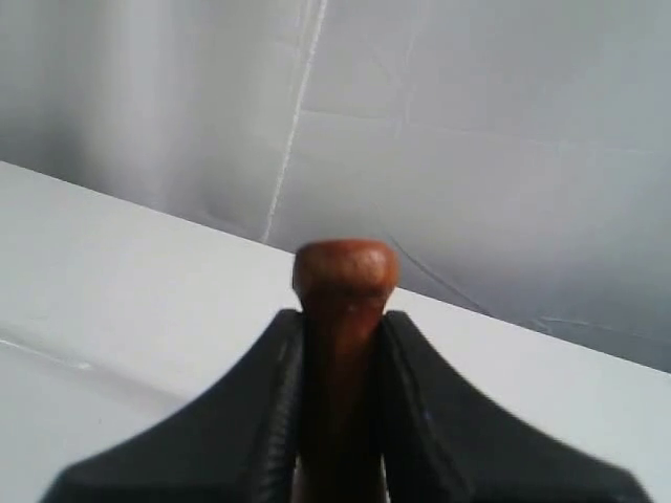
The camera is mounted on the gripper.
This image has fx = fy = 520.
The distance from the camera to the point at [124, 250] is 19.8 inches.
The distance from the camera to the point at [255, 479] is 2.1 inches.
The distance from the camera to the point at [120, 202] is 24.0 inches.
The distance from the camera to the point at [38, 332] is 14.6 inches.
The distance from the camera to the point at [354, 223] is 25.2 inches.
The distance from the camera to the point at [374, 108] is 23.3 inches.
